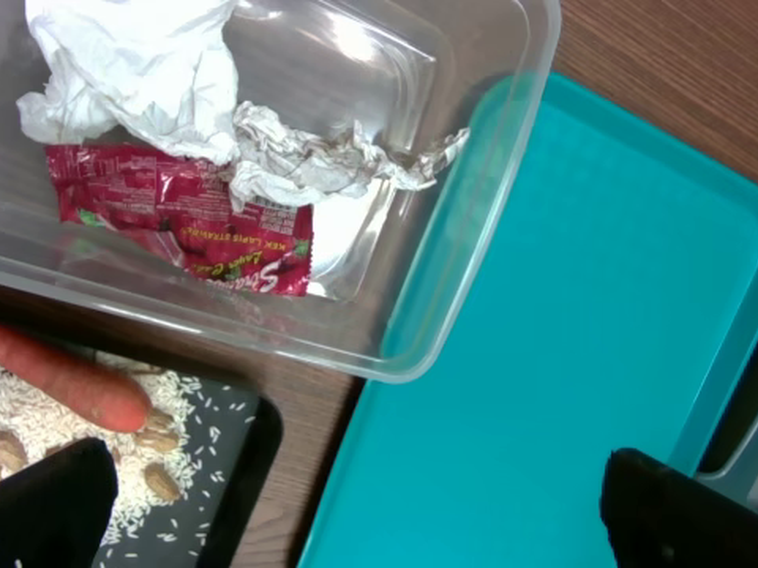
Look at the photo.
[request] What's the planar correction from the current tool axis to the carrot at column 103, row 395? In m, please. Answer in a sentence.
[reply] Move 0.135 m left and 0.098 m down.
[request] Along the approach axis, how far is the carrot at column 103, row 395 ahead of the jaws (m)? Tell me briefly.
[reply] 0.145 m ahead.
